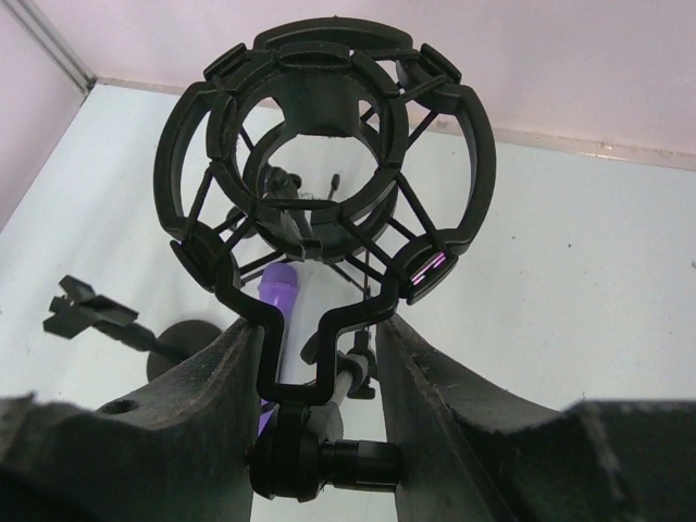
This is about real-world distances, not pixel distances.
From pixel <633, 23> to pixel <469, 364> it is 39 cm.
The range from the camera to pixel <90, 139> is 77 cm.
Pixel <90, 139> and pixel <572, 214> are 75 cm apart.
